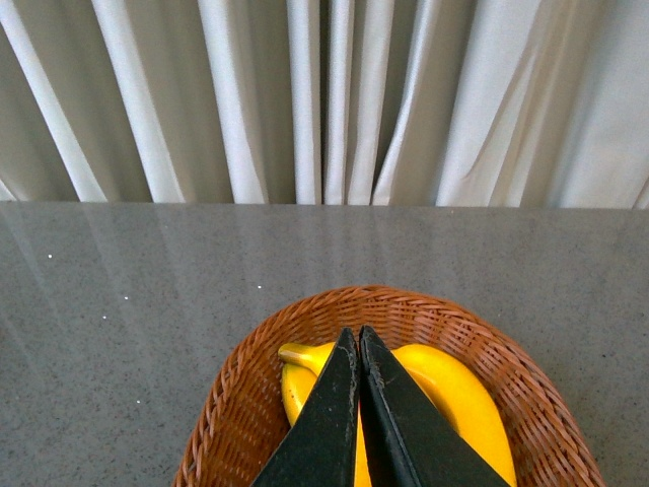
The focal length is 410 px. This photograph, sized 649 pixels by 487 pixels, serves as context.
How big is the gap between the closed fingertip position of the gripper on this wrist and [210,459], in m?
0.195

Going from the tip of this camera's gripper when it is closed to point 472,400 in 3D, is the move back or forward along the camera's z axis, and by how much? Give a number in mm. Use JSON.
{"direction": "forward", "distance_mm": 180}

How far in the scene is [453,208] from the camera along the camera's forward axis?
610 millimetres

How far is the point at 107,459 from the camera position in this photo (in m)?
0.304

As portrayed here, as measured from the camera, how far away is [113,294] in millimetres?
457

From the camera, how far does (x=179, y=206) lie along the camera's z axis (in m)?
0.627

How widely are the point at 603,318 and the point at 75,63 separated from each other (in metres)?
0.727

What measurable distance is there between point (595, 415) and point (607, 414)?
10 millimetres

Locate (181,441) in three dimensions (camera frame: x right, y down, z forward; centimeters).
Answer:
(-11.3, 15.3, 31.5)

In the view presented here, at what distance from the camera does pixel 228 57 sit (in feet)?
1.646

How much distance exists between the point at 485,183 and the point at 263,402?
0.439 metres

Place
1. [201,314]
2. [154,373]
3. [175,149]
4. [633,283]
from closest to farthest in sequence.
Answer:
[154,373] < [201,314] < [633,283] < [175,149]

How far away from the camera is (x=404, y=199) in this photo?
62.1cm

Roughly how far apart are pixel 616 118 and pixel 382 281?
370 millimetres

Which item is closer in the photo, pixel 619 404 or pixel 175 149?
pixel 619 404

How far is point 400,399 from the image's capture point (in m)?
0.073

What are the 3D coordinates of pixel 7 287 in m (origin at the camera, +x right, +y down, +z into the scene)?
(-0.371, 0.046, 0.468)

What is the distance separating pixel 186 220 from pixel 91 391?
291mm

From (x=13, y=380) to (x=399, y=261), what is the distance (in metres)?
0.414

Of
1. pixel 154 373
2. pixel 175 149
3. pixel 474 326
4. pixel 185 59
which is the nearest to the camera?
pixel 474 326

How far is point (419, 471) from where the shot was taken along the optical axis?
2.28 inches

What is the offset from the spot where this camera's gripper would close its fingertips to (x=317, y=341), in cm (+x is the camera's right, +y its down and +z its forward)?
(-1.4, 5.9, 25.2)

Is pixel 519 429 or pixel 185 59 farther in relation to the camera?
pixel 185 59

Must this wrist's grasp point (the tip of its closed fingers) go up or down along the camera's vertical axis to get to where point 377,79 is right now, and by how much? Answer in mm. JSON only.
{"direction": "up", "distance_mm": 230}

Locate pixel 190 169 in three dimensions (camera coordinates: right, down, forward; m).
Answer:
(-0.210, -0.122, 0.628)

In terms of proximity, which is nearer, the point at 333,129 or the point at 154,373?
the point at 154,373

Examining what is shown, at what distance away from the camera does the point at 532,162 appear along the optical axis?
570mm
